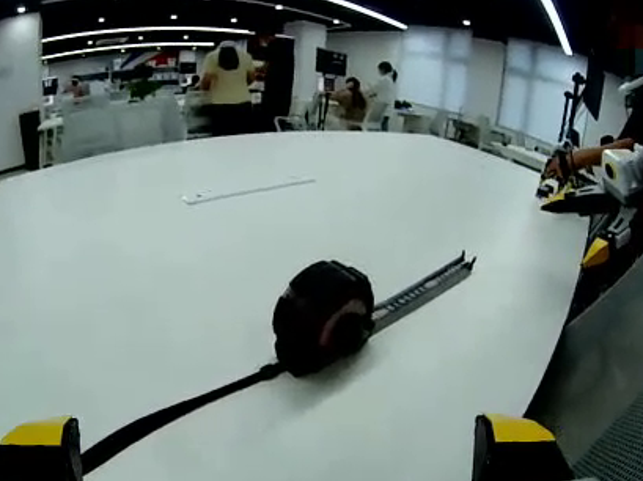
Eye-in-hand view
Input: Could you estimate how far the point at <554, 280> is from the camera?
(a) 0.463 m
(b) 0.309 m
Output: a
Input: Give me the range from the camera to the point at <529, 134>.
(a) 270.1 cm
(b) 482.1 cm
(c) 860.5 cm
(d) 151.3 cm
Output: b
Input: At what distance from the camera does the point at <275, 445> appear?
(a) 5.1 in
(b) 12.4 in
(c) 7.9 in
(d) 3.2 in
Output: c
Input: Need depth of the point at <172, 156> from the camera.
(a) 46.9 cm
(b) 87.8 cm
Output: b
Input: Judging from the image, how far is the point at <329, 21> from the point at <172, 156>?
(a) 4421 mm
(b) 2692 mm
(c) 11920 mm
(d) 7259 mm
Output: d
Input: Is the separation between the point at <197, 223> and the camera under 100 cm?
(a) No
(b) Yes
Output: b
